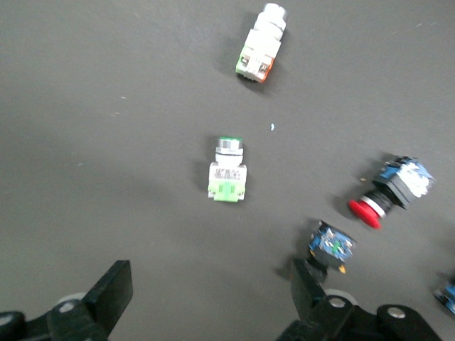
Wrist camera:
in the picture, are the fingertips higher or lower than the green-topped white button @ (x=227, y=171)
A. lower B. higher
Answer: A. lower
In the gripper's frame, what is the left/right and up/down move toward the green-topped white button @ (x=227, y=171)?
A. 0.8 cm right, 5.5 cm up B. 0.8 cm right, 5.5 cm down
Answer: A. 0.8 cm right, 5.5 cm up
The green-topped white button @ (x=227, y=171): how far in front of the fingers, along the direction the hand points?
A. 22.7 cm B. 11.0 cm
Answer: B. 11.0 cm
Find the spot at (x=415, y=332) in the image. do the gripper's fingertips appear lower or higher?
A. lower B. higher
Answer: B. higher
